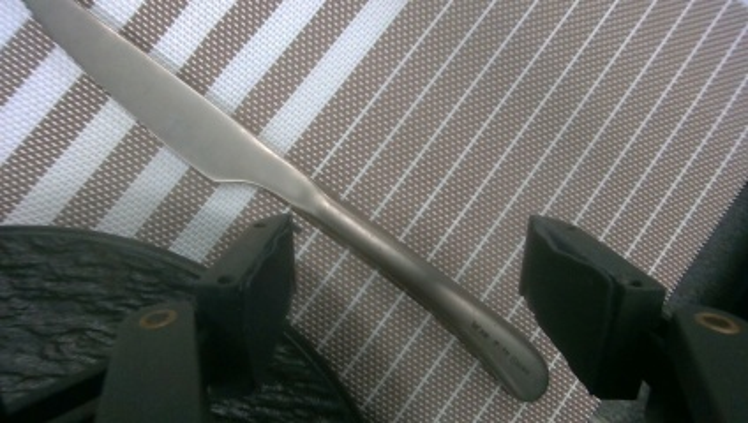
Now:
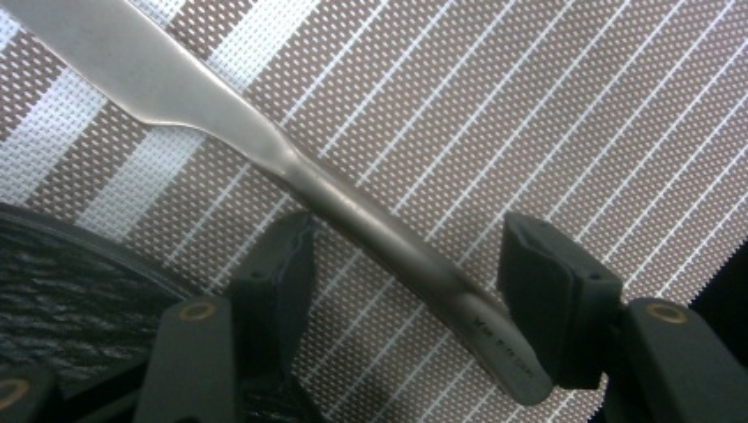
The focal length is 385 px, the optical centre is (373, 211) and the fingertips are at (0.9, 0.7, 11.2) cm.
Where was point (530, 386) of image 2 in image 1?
[527, 384]
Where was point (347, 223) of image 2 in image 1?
[364, 249]
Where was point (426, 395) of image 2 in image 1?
[439, 396]
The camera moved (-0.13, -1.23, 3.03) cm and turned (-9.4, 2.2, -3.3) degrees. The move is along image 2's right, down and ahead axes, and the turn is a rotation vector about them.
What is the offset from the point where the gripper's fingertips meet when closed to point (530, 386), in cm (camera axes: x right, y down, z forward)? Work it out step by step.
Same point in image 1: (527, 384)
Lens distortion: small
Without the rotation = (527, 384) rotated by (9.4, -2.2, 3.3) degrees = (494, 318)
Disparity in y = 318 − 386 = -68 px
Pixels from centre = 318 − 211 = 107 px
Depth = (focal length × move down − pixels from centre × move ahead) / disparity = (385 × (-1.23) − 107 × 3.03) / (-68) = (-473.55 − 324.21) / (-68) = -797.76 / (-68) = 11.7 cm
Right of the camera = (x − centre x) × depth / focal length = (530 − 373) × 11.7 / 385 = 4.8 cm
Down from the camera = (y − centre y) × depth / focal length = (386 − 211) × 11.7 / 385 = 5.3 cm
Offset = (right, down, depth) − fingertips = (4.8, 5.3, 11.7) − (0.9, 0.7, 11.2) = (3.9, 4.6, 0.5) cm
Would closing now pinch that exact spot? no
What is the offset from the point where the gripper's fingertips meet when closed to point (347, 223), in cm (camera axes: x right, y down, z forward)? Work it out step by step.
Same point in image 1: (364, 249)
Lens distortion: small
Without the rotation = (364, 249) rotated by (9.4, -2.2, 3.3) degrees = (349, 185)
Disparity in y = 185 − 223 = -38 px
Pixels from centre = 185 − 211 = -26 px
Depth = (focal length × move down − pixels from centre × move ahead) / disparity = (385 × (-1.23) − (-26) × 3.03) / (-38) = (-473.55 − (-78.78)) / (-38) = -394.77 / (-38) = 10.4 cm
Right of the camera = (x − centre x) × depth / focal length = (347 − 373) × 10.4 / 385 = -0.7 cm
Down from the camera = (y − centre y) × depth / focal length = (223 − 211) × 10.4 / 385 = 0.3 cm
Offset = (right, down, depth) − fingertips = (-0.7, 0.3, 10.4) − (0.9, 0.7, 11.2) = (-1.6, -0.4, -0.8) cm
Would closing now pinch that exact spot? yes
